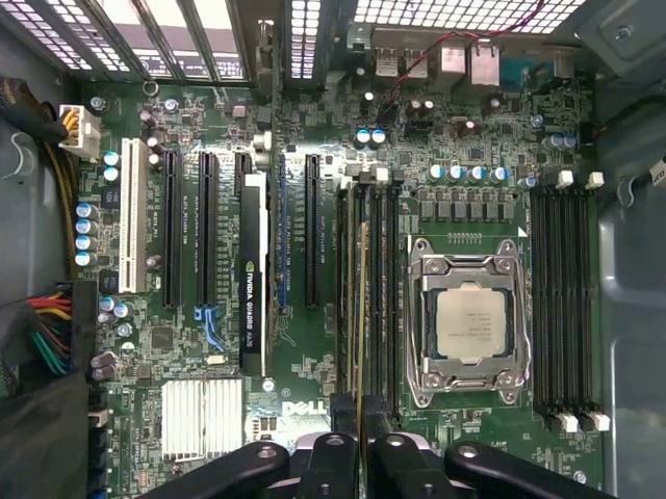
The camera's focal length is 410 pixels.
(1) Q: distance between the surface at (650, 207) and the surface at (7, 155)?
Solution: 0.337 m
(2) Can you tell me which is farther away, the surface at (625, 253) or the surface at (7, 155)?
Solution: The surface at (625, 253)
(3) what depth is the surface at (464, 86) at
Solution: 0.241 m
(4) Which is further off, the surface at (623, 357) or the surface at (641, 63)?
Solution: The surface at (623, 357)
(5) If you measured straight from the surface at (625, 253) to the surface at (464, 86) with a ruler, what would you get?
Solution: 0.143 m
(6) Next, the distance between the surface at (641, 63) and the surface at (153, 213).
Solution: 0.275 m
